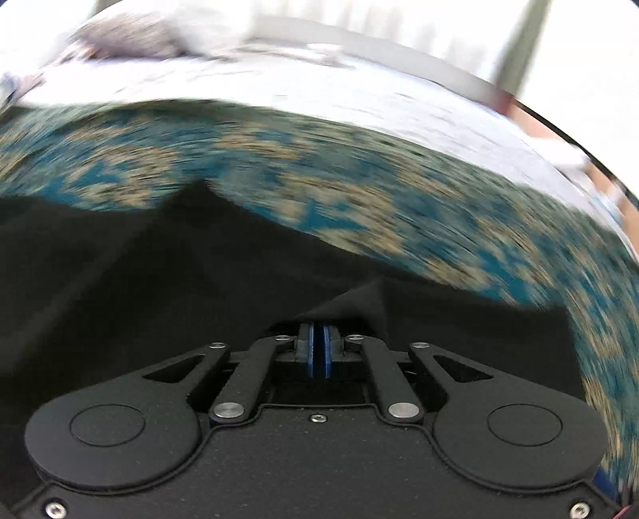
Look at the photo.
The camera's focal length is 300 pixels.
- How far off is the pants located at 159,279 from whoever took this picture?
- 158 mm
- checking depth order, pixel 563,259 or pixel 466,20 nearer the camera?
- pixel 563,259
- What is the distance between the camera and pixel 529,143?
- 825 mm
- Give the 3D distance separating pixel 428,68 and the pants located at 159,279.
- 1612 mm
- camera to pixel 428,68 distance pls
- 1260 mm
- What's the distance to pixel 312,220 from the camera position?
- 250 mm
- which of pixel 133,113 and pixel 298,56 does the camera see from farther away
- pixel 298,56
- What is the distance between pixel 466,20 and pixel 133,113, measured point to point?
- 1602 mm
